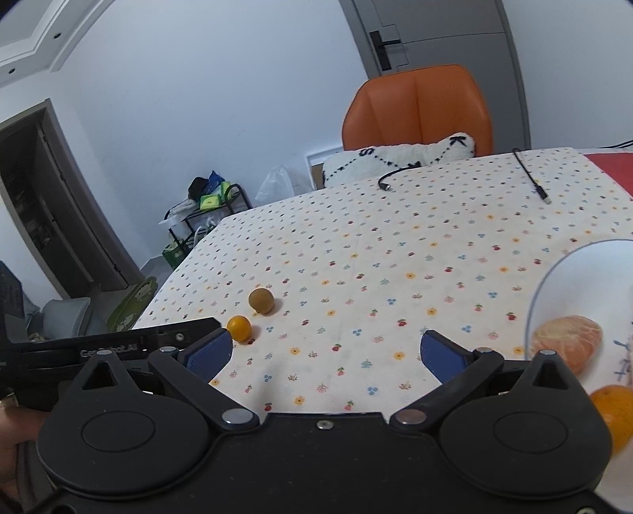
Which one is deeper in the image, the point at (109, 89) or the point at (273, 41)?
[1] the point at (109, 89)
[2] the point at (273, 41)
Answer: 1
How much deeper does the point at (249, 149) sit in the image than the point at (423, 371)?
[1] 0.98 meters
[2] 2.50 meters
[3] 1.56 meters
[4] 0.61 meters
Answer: 3
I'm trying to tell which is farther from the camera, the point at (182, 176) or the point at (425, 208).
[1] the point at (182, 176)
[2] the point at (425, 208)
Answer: 1
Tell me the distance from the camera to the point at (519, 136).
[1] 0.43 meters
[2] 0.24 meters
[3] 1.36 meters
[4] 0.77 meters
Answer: 3
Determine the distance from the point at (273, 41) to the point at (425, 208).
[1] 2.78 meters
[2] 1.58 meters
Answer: 2
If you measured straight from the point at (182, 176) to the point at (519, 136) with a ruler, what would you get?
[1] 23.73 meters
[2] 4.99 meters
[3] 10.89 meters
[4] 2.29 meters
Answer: 4
